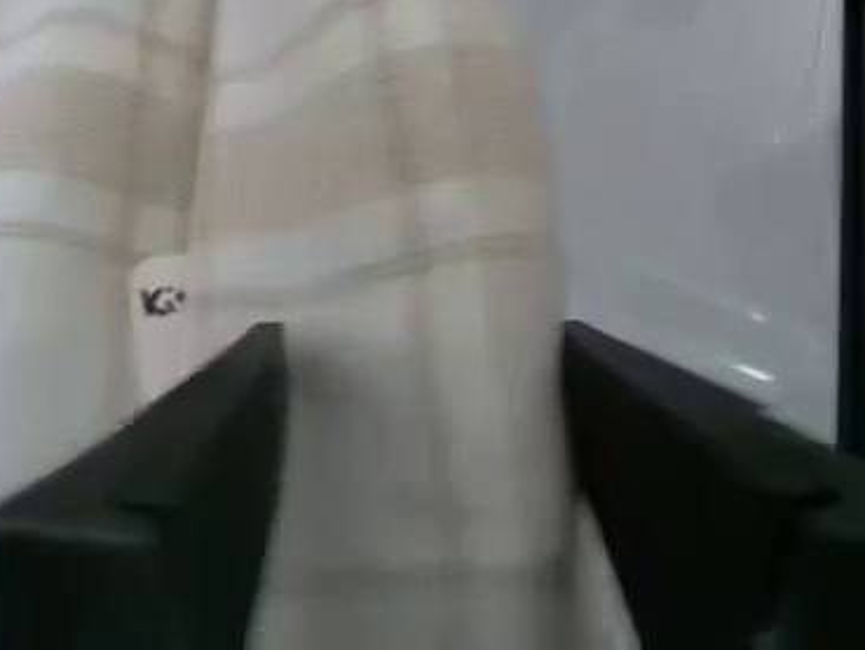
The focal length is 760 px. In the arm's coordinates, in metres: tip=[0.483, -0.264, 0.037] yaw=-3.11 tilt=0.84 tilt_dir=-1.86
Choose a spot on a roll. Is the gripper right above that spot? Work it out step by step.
Roll: at (399, 275)
Spot straight below the gripper: (416, 368)
Gap right in the image ≈ -0.005 m
Gap up in the image ≈ 0.011 m
Image right, in the arm's axes = (cos(yaw), sin(yaw)) = (cos(-3.11), sin(-3.11)) = (-1.000, -0.032)
Image up, in the arm's axes = (-sin(yaw), cos(yaw)) = (0.032, -1.000)
Move = gap right × image right + gap up × image up = -0.005 × (-1.000, -0.032) + 0.011 × (0.032, -1.000) = (0.005, -0.011) m
New position = tip + move = (0.483, -0.264) + (0.005, -0.011) = (0.488, -0.275) m
Distance to move = √(0.005² + (-0.011)²) = 0.012 m
Lined up (within 0.02 m)? 0.012 < 0.02, so yes
